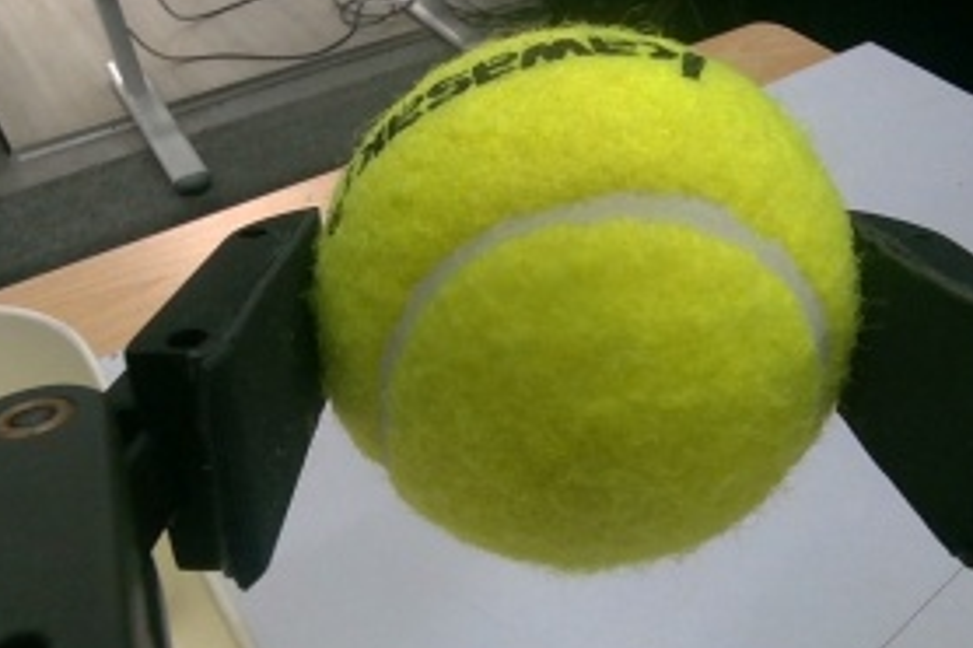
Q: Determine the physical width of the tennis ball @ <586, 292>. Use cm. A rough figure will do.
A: 6 centimetres
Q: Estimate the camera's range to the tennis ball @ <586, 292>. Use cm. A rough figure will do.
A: 6 centimetres
